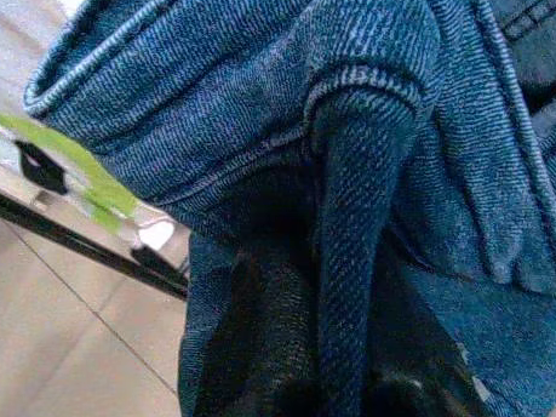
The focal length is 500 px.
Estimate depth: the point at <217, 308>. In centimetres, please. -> I'd say 11.0cm.
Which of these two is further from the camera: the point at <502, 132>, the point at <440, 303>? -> Looks like the point at <440, 303>.
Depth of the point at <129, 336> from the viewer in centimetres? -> It's 91.3cm away.
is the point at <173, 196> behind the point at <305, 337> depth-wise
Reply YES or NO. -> YES
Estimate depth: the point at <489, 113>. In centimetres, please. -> It's about 7.8cm away.
